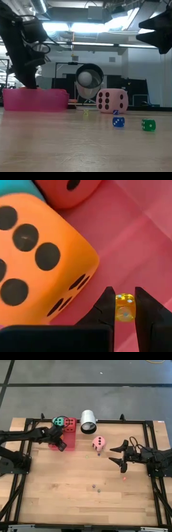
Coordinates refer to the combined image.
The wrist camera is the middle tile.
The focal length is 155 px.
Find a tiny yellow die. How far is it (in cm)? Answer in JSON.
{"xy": [124, 308], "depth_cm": 9.5}
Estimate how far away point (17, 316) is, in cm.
9.1
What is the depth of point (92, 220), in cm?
18.4
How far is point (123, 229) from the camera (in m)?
0.183
